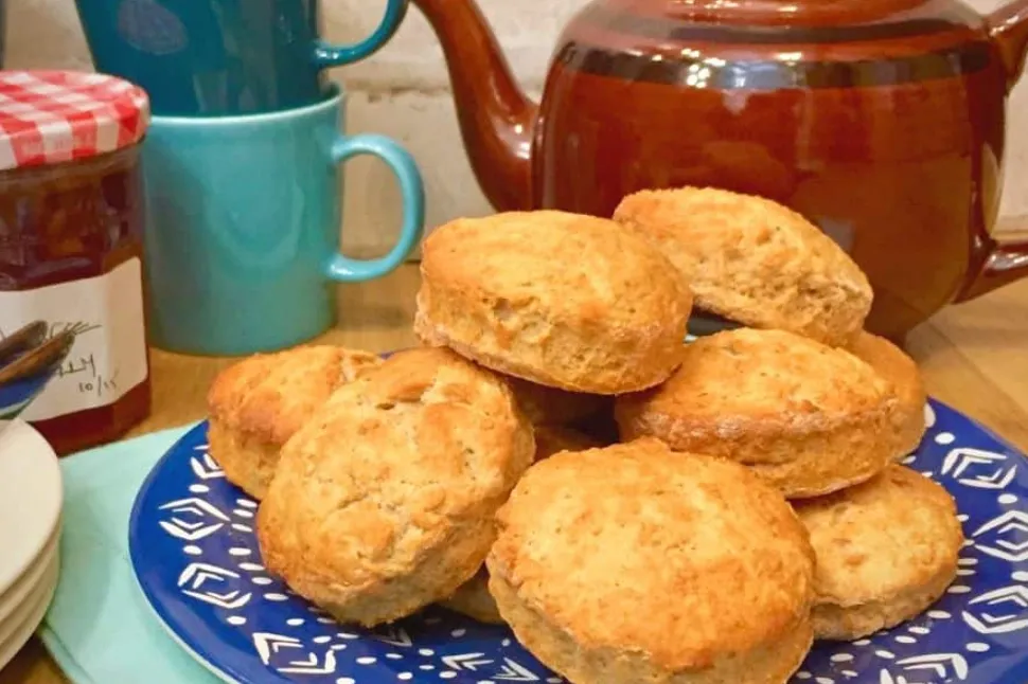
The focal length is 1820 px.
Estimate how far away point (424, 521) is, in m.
0.407
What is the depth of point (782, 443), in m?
0.431
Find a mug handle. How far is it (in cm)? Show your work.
Pixel: (409, 199)
Opposite edges: (375, 277), (389, 139)
Size in the image = √((389 - 375)² + (277 - 139)²) = 139 px
True size ≈ 4.8 cm
Distance from the camera = focal length × true size / size in the image = 1820 × 4.8 / 139 = 62.8 cm
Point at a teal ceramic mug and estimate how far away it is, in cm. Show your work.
Pixel: (258, 227)
Opposite edges: (149, 324), (378, 136)
Size in the image = √((378 - 149)² + (324 - 136)²) = 296 px
True size ≈ 9.9 cm
Distance from the camera = focal length × true size / size in the image = 1820 × 9.9 / 296 = 60.9 cm
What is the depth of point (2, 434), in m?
0.464
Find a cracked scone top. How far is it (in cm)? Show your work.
Pixel: (554, 300)
Opposite edges: (421, 270), (684, 327)
Size in the image = √((684 - 421)² + (327 - 270)²) = 269 px
True size ≈ 6.4 cm
Distance from the camera = focal length × true size / size in the image = 1820 × 6.4 / 269 = 43.3 cm
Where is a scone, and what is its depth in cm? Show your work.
Pixel: (772, 411)
Opposite edges: (619, 398), (892, 428)
Size in the image = √((892 - 619)² + (428 - 398)²) = 275 px
True size ≈ 6.6 cm
Distance from the camera = focal length × true size / size in the image = 1820 × 6.6 / 275 = 43.7 cm
